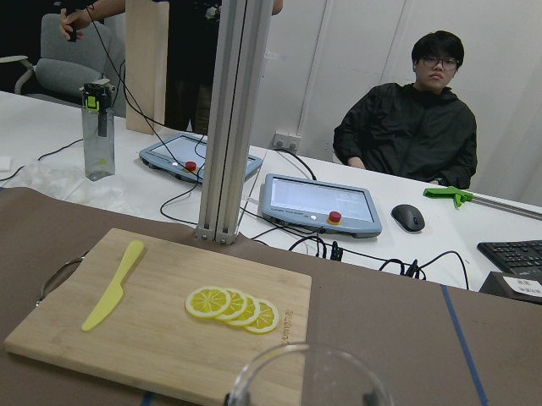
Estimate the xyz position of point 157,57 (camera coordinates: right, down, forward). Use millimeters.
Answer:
(-348, -436, 1184)

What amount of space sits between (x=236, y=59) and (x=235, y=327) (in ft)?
1.154

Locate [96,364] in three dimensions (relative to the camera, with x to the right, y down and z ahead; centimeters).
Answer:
(-19.0, 17.7, 42.3)

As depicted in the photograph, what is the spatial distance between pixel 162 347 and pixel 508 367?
47.2 centimetres

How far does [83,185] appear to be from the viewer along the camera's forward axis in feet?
2.829

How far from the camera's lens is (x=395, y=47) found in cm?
229.6

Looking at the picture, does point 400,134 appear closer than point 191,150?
No

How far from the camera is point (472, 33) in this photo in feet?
7.289

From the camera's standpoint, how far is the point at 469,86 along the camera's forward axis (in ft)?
7.758

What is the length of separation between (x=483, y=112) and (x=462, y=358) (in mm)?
2282

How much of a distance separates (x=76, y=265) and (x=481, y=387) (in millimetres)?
577

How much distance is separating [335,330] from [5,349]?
403 millimetres

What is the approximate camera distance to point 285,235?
920mm

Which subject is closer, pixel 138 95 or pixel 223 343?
pixel 223 343

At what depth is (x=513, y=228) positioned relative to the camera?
115.4 cm

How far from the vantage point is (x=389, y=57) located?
232.5 centimetres

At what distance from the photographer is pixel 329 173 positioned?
4.130 feet

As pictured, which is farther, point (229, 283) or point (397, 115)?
point (397, 115)

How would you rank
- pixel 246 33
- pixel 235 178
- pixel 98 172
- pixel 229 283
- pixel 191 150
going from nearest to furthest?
pixel 246 33
pixel 229 283
pixel 235 178
pixel 98 172
pixel 191 150

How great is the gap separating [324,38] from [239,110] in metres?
1.993

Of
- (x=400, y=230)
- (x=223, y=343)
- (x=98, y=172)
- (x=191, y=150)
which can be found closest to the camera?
(x=223, y=343)

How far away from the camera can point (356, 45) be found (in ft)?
7.607

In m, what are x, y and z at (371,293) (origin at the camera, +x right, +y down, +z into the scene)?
(0.160, 0.147, 0.631)
